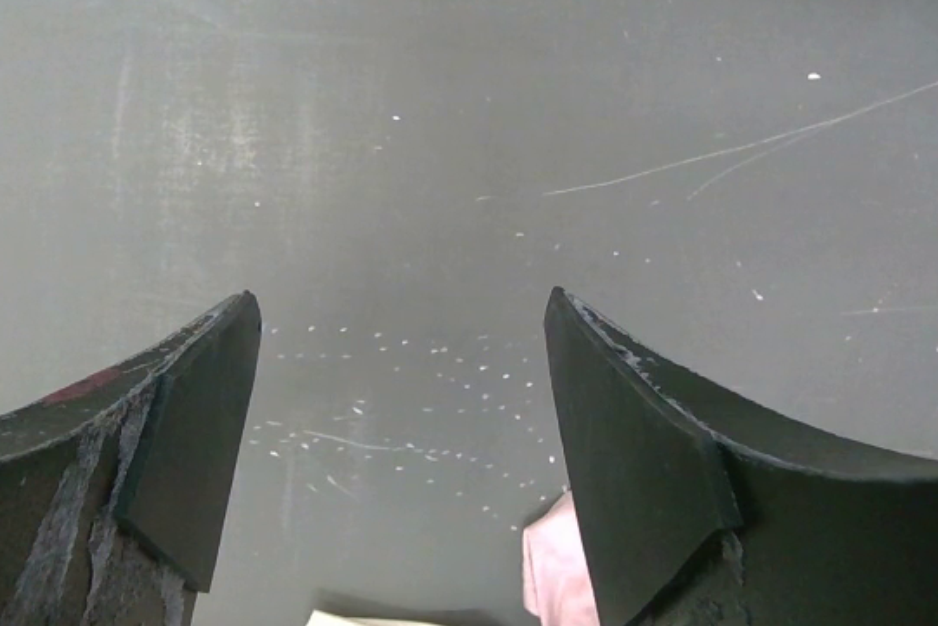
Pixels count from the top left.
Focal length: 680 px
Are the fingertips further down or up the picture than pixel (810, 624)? up
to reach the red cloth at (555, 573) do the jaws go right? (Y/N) Y
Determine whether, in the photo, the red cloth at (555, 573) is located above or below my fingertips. below
